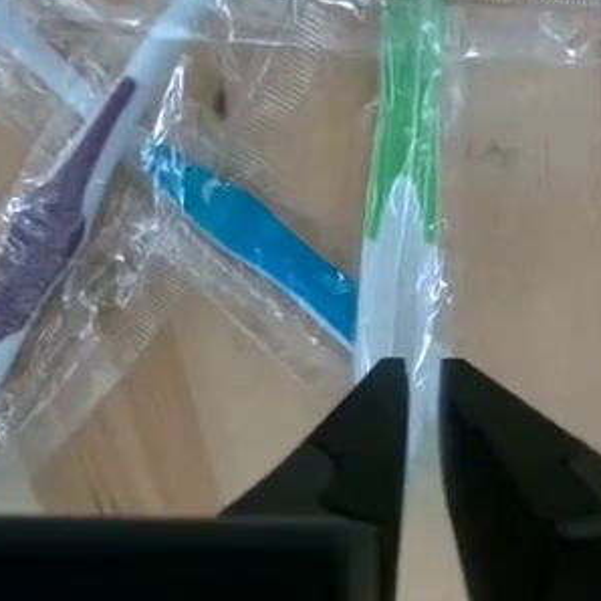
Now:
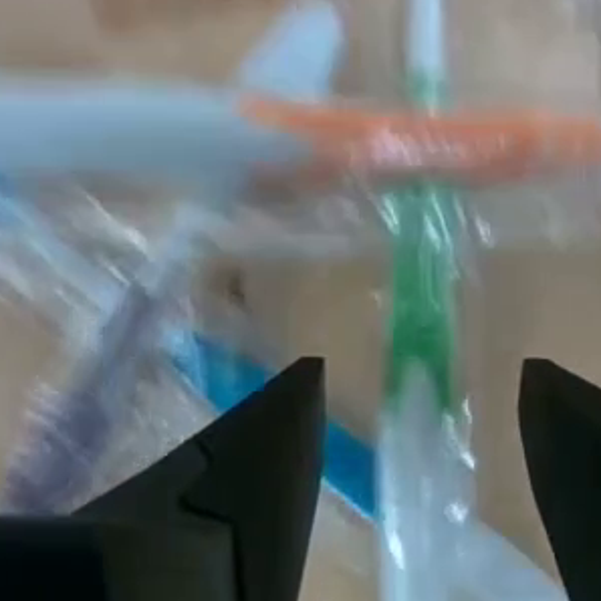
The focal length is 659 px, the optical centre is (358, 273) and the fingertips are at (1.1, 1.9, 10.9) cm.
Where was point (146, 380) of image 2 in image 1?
[124, 191]
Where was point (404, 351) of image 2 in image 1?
[390, 176]
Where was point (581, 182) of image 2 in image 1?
out of view
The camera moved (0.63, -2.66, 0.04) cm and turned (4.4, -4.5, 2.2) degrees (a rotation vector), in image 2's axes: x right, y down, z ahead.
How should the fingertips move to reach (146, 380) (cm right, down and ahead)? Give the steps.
Same point in image 1: (124, 191)
Lens distortion: small
Without the rotation = (124, 191) rotated by (-4.4, 4.5, -2.2) degrees = (180, 251)
Parallax in y = 251 - 380 = -129 px
Pixels from centre = 251 - 273 = -22 px
Depth = (focal length × move down - pixels from centre × move ahead) / parallax = (659 × (-2.66) - (-22) × 0.04) / (-129) = (-1752.94 - (-0.88)) / (-129) = -1752.06 / (-129) = 13.6 cm
Right of the camera = (x - centre x) × depth / focal length = (146 - 358) × 13.6 / 659 = -4.4 cm
Down from the camera = (y - centre y) × depth / focal length = (380 - 273) × 13.6 / 659 = 2.2 cm
From the fingertips = (right, down, depth) - fingertips = (-4.4, 2.2, 13.6) - (1.1, 1.9, 10.9) = (-5.5, 0.3, 2.7) cm
Between the fingers? no
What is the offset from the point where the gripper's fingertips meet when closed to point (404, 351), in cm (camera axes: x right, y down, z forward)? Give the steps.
Same point in image 1: (390, 176)
Lens distortion: small
Without the rotation = (390, 176) rotated by (-4.4, 4.5, -2.2) degrees = (439, 225)
Parallax in y = 225 - 351 = -126 px
Pixels from centre = 225 - 273 = -48 px
Depth = (focal length × move down - pixels from centre × move ahead) / parallax = (659 × (-2.66) - (-48) × 0.04) / (-126) = (-1752.94 - (-1.92)) / (-126) = -1751.02 / (-126) = 13.9 cm
Right of the camera = (x - centre x) × depth / focal length = (404 - 358) × 13.9 / 659 = 1.0 cm
Down from the camera = (y - centre y) × depth / focal length = (351 - 273) × 13.9 / 659 = 1.6 cm
From the fingertips = (right, down, depth) - fingertips = (1.0, 1.6, 13.9) - (1.1, 1.9, 10.9) = (-0.1, -0.3, 3.0) cm
Between the fingers? no
